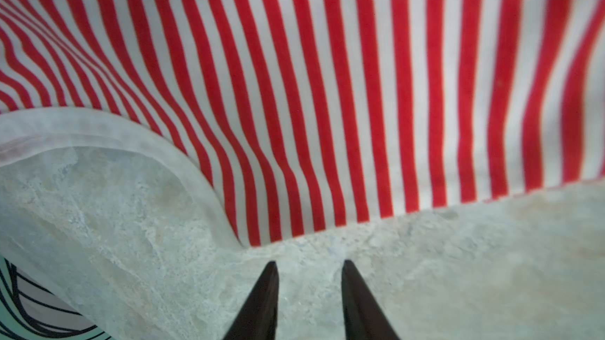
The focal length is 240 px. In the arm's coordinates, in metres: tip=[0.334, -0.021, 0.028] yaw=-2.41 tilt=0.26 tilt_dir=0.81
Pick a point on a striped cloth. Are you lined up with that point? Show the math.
Striped cloth: at (369, 70)
Spot straight below the gripper: (320, 224)
Gap right in the image ≈ 0.015 m
Gap up in the image ≈ 0.070 m
Image right, in the arm's axes = (cos(yaw), sin(yaw)) = (cos(-2.41), sin(-2.41)) = (-0.744, -0.668)
Image up, in the arm's axes = (-sin(yaw), cos(yaw)) = (0.668, -0.744)
Move = gap right · image right + gap up · image up = 0.015 · (-0.744, -0.668) + 0.070 · (0.668, -0.744) = (0.036, -0.062) m
Target = tip + move = (0.334, -0.021) + (0.036, -0.062) = (0.370, -0.083) m
Length of the move = √(0.036² + (-0.062)²) = 0.072 m
Lined up (within 0.02 m)? 0.072 ≥ 0.02, so no
